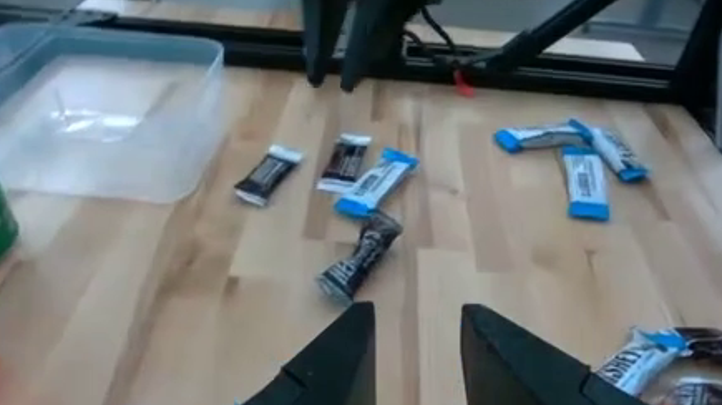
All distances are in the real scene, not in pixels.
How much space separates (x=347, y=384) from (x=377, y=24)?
235 millimetres

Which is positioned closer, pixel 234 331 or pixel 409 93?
pixel 234 331

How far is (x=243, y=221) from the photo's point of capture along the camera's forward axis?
41.4cm

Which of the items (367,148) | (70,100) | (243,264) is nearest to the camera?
(243,264)

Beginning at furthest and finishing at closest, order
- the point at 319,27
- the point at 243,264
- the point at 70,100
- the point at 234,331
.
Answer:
the point at 70,100
the point at 243,264
the point at 234,331
the point at 319,27

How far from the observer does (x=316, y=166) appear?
18.78 inches

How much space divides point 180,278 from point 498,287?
22.0cm

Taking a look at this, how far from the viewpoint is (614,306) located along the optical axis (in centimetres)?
36.7

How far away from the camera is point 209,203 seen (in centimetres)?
43.0

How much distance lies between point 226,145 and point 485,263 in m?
0.256

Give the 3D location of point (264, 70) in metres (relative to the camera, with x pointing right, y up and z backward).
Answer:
(-0.109, 0.148, -0.618)

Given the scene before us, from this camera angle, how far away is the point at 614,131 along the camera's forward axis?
1.849 feet

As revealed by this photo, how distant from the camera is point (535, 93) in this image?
618 mm

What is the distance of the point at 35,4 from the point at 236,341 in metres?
3.298

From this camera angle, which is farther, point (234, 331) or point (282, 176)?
point (282, 176)

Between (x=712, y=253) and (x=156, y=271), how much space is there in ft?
1.389

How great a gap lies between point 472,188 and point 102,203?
30.1 centimetres

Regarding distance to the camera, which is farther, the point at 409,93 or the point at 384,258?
the point at 409,93

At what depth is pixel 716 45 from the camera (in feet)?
1.874

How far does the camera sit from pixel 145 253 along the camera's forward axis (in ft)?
1.253

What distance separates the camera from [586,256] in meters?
0.406

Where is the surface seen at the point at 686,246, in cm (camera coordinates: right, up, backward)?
(26.1, -3.5, -42.2)

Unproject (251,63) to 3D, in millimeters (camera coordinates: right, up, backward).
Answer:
(-124, 157, -621)
